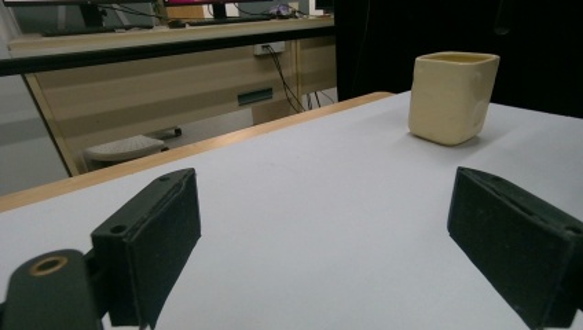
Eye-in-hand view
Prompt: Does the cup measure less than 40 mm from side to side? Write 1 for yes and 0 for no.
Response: 0

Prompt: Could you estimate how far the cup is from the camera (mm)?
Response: 354 mm

